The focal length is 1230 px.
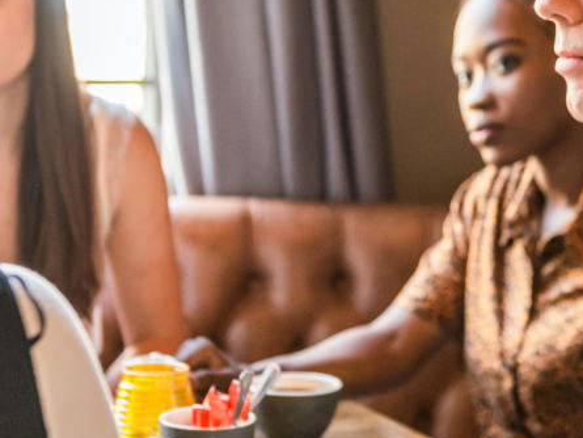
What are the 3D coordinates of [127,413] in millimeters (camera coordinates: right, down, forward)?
(-181, 214, 1372)

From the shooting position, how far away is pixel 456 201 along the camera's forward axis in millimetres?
2162

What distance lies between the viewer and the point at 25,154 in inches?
77.4

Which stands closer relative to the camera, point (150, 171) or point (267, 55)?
point (150, 171)

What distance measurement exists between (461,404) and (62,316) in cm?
170

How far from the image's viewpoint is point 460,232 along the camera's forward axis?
2.10 meters

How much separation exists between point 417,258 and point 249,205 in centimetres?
35

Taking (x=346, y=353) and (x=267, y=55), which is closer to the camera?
(x=346, y=353)

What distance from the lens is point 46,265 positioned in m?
1.91

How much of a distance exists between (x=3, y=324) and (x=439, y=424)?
175cm

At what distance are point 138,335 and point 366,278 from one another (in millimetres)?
583

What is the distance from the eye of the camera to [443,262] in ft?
6.87

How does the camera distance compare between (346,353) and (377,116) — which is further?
(377,116)

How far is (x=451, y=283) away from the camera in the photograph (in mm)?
2080

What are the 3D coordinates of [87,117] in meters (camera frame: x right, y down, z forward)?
(-0.34, -0.17, 2.05)

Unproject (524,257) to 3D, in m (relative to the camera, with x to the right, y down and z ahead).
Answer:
(0.36, 0.06, 1.94)

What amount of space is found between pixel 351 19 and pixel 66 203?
0.96m

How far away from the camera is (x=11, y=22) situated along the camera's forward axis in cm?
188

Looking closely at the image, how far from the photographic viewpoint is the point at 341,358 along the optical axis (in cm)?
194

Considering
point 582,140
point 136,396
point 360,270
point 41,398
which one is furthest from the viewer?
point 360,270

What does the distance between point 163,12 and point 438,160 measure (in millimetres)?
795

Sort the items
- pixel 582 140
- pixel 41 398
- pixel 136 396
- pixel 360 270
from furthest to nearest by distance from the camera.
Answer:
pixel 360 270 > pixel 582 140 > pixel 136 396 > pixel 41 398

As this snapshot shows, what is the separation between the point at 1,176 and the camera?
196 centimetres
